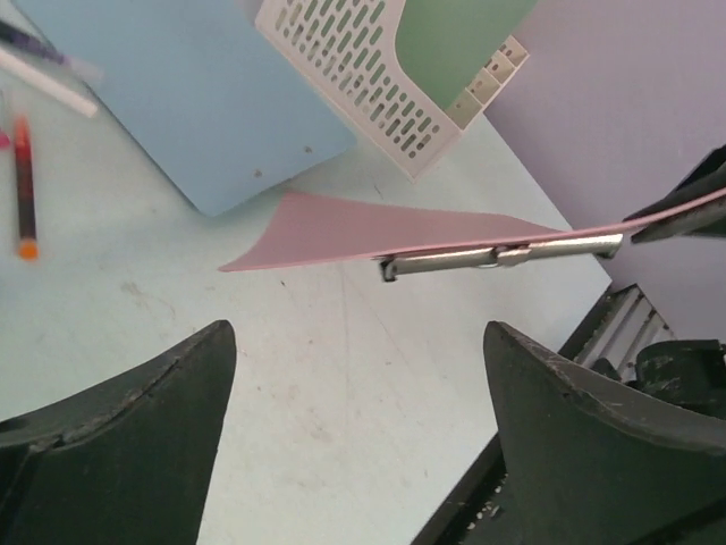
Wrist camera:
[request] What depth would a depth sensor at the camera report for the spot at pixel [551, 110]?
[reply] 74.5 centimeters
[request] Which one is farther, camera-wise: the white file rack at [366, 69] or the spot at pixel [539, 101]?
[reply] the spot at pixel [539, 101]
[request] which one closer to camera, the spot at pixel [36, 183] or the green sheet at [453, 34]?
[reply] the spot at pixel [36, 183]
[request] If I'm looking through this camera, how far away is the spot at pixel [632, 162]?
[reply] 70.0 centimeters
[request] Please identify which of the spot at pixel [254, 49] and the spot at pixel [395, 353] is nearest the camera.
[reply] the spot at pixel [395, 353]
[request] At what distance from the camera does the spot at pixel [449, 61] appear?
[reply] 48.5 centimeters
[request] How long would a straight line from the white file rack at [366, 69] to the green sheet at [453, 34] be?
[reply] 9.9 centimeters
